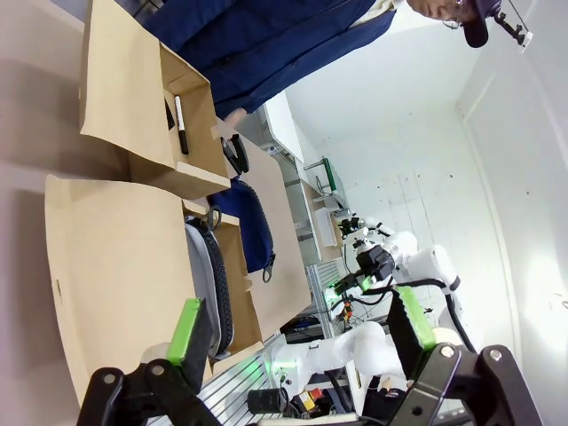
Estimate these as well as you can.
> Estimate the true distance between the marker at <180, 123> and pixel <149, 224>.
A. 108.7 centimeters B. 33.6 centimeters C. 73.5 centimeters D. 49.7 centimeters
B.
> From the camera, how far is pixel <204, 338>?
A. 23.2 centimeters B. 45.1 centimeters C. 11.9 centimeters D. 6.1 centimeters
C.
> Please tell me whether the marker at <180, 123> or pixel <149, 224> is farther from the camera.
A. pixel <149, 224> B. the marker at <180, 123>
B.
